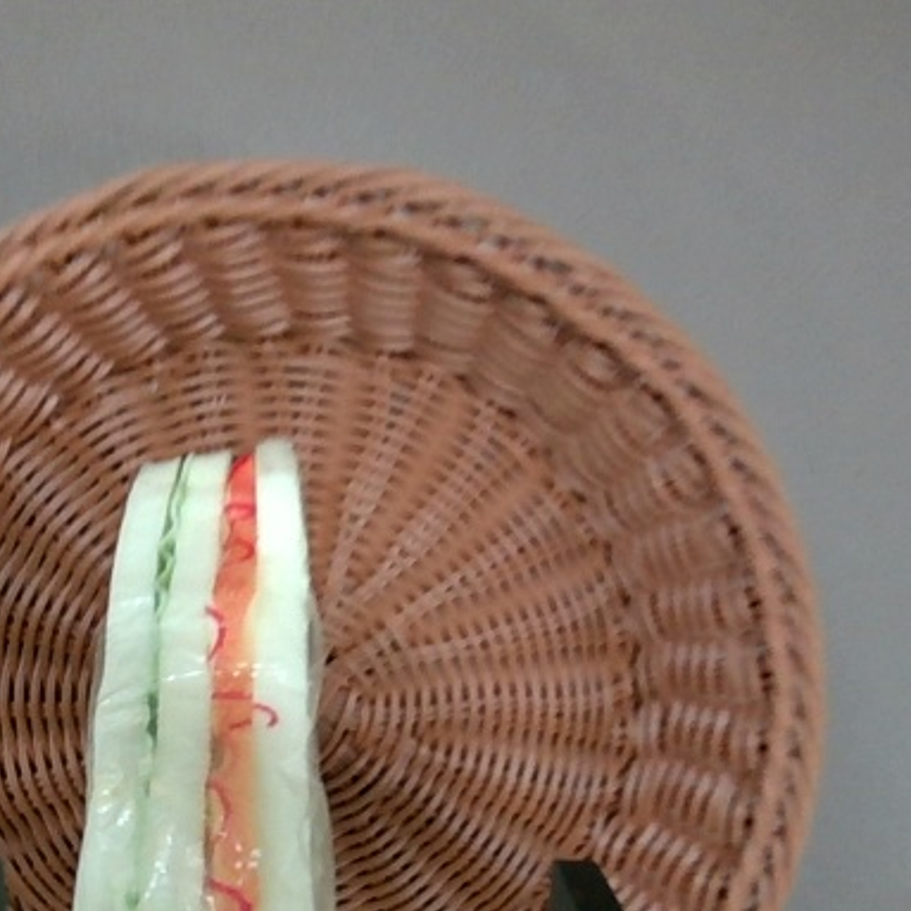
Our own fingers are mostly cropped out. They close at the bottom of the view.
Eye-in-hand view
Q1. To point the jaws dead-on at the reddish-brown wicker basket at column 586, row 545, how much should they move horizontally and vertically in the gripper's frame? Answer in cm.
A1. Shift 8.5 centimeters to the right and 4.2 centimeters up.

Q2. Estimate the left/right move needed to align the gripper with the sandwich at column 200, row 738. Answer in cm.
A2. Close to 2.0 centimeters to the left.

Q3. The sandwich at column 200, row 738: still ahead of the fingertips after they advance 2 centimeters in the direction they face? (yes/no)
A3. yes

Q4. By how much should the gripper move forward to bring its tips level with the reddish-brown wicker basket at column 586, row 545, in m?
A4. Approx. 0.131 meters.

